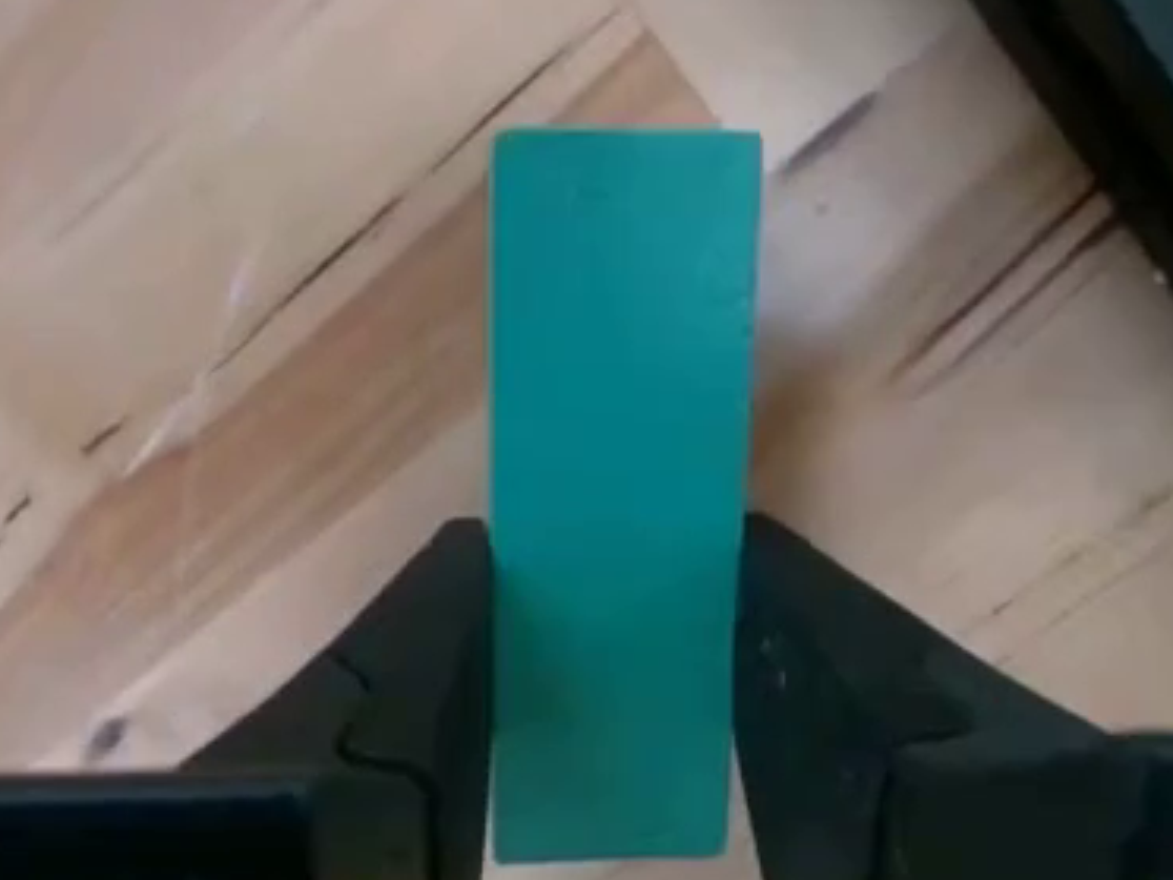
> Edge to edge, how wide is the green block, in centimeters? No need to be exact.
approx. 2 cm
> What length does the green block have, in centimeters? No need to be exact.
approx. 7 cm
